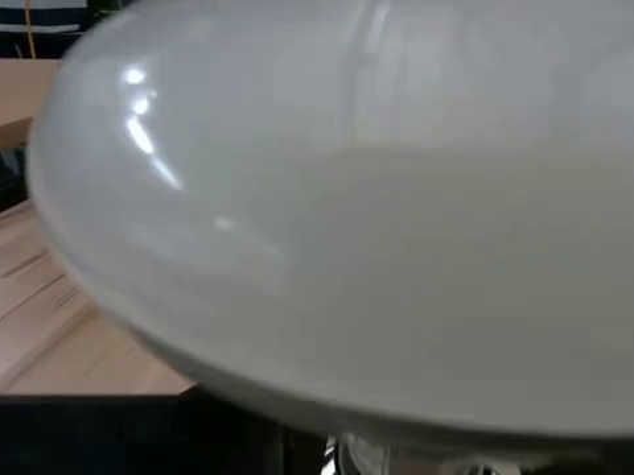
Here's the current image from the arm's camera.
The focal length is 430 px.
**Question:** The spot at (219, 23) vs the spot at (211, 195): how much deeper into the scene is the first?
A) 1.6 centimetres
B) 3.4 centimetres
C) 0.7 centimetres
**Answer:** B)

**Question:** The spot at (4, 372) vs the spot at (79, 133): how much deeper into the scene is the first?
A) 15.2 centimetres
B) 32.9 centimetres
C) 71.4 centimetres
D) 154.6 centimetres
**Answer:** A)

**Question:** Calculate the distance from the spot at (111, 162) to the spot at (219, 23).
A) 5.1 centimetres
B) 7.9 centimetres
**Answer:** A)

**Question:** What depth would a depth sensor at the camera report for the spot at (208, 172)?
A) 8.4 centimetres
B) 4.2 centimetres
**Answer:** A)

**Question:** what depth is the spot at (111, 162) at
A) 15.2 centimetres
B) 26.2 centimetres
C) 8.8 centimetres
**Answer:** C)

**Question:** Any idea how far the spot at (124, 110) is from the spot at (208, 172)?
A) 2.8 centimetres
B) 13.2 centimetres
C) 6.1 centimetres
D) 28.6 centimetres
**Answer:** A)

